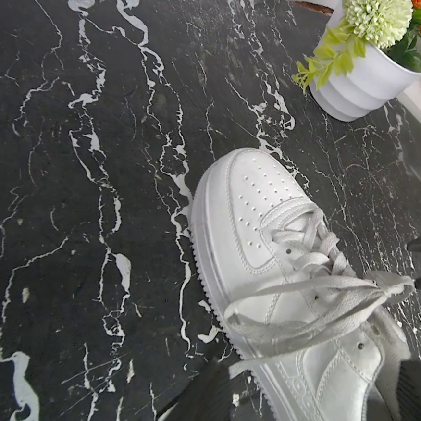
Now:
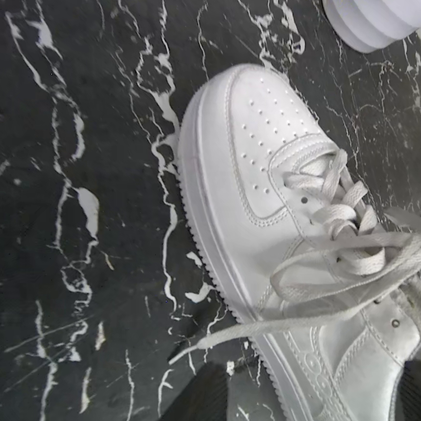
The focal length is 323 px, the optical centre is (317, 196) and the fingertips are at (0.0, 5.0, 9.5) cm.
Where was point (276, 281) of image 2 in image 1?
[268, 320]
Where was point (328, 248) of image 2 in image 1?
[307, 289]
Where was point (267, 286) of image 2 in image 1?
[262, 325]
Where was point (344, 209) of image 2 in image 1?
[317, 255]
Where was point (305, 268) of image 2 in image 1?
[290, 307]
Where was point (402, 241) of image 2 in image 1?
[366, 277]
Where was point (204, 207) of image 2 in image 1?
[211, 262]
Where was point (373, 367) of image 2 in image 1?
[344, 384]
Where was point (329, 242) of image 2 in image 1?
[308, 284]
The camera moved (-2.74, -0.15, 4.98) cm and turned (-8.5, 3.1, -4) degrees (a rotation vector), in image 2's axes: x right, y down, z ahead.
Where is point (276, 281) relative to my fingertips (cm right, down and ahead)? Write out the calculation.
In image 1: (268, 320)
Lens distortion: small
Corrected for the turn = (268, 320) rotated by (8.5, -3.1, 4) degrees = (246, 264)
Shift in x = 246 - 276 = -30 px
Pixels from centre = 246 - 317 = -71 px
Depth = (focal length * move right - pixels from centre * move ahead) / shift = (323 * (-2.74) - (-71) * 4.98) / (-30) = (-885.02 - (-353.58)) / (-30) = -531.44 / (-30) = 17.7 cm
Right of the camera ~ -2.2 cm
Down from the camera ~ 4.4 cm
Offset = (right, down, depth) - fingertips = (-2.2, 4.4, 17.7) - (0.0, 5.0, 9.5) = (-2.2, -0.6, 8.2) cm
Would closing now pinch that exact spot? no
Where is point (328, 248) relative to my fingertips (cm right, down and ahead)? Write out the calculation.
In image 1: (307, 289)
Lens distortion: small
Corrected for the turn = (307, 289) rotated by (8.5, -3.1, 4) degrees = (285, 238)
Shift in x = 285 - 328 = -43 px
Pixels from centre = 285 - 317 = -32 px
Depth = (focal length * move right - pixels from centre * move ahead) / shift = (323 * (-2.74) - (-32) * 4.98) / (-43) = (-885.02 - (-159.36)) / (-43) = -725.66 / (-43) = 16.9 cm
Right of the camera = (x - centre x) * depth / focal length = (328 - 317) * 16.9 / 323 = 0.6 cm
Down from the camera = (y - centre y) * depth / focal length = (248 - 196) * 16.9 / 323 = 2.7 cm
Offset = (right, down, depth) - fingertips = (0.6, 2.7, 16.9) - (0.0, 5.0, 9.5) = (0.6, -2.3, 7.4) cm
Would closing now pinch that exact spot? no
